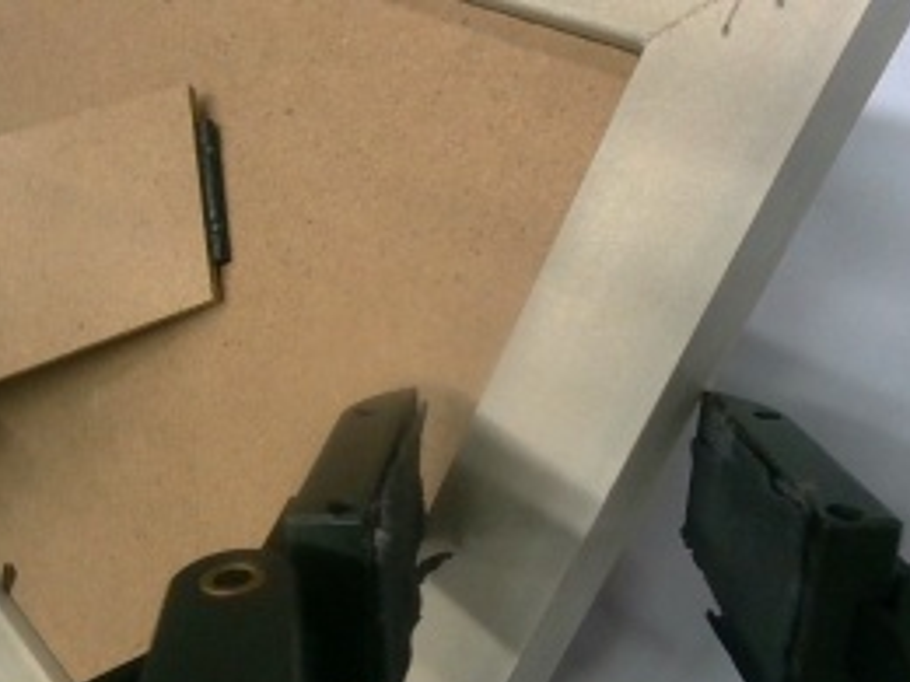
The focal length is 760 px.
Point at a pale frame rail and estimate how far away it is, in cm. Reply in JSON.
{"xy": [617, 351], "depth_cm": 8.9}
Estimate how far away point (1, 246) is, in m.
0.15
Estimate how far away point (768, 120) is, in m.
0.08
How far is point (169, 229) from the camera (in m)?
0.14
